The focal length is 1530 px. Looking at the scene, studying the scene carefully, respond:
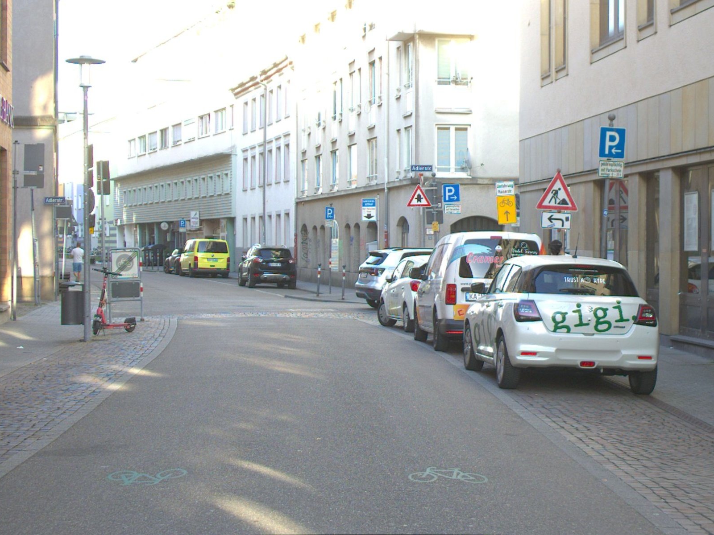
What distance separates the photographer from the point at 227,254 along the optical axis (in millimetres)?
74463

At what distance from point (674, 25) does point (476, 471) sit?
1478 centimetres

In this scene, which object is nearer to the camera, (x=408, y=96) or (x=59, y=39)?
(x=59, y=39)

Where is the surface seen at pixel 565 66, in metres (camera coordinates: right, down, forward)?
(4.26, -4.08, 31.19)

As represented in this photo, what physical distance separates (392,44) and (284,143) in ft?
75.6

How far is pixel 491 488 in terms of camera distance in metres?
9.80

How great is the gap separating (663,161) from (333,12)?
3858 centimetres

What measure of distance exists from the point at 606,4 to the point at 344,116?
3204 centimetres

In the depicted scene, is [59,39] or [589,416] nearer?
[589,416]

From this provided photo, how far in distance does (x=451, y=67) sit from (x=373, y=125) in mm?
8648

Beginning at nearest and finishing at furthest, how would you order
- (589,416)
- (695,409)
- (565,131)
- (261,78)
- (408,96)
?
(589,416) → (695,409) → (565,131) → (408,96) → (261,78)

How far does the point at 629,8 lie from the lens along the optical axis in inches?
1055

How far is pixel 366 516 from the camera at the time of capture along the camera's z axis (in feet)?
28.4

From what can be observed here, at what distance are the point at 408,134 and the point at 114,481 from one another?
39.3m

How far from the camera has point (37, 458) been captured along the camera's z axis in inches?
452

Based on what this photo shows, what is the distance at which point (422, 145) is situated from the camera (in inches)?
1874

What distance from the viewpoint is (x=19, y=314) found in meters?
31.1

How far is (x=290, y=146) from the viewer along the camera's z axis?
72162 mm

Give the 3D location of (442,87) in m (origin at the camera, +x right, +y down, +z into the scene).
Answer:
(2.57, -5.39, 46.04)

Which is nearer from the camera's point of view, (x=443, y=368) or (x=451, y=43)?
(x=443, y=368)

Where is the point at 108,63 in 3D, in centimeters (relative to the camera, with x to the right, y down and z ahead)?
(-435, -354, 2676)

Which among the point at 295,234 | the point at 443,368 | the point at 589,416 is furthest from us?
the point at 295,234

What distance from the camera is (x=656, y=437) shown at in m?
13.0
